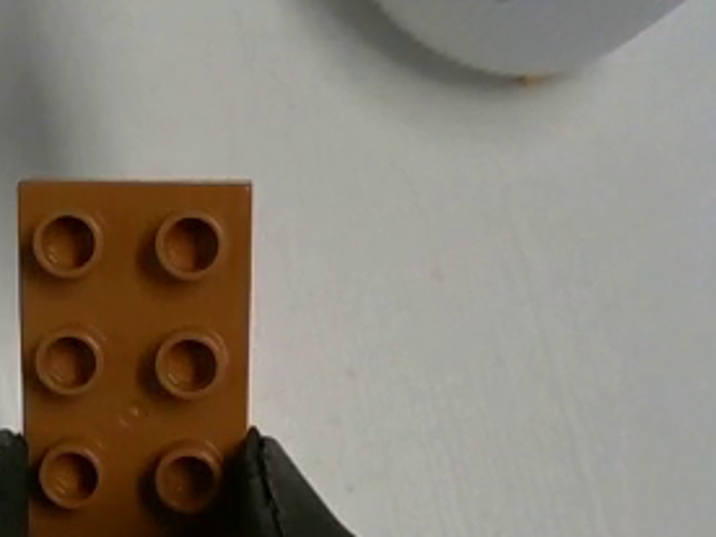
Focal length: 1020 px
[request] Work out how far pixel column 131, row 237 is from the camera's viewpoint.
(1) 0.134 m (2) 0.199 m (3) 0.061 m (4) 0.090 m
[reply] (1) 0.134 m
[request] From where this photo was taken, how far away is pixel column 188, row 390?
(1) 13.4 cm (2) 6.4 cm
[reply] (1) 13.4 cm
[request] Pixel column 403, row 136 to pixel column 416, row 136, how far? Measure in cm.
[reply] 0.6 cm
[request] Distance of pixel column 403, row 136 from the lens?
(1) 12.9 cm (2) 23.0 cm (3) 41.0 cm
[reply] (3) 41.0 cm
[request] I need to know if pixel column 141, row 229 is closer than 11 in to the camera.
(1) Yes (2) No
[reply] (1) Yes
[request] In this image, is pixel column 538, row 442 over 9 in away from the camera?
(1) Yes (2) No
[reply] (1) Yes
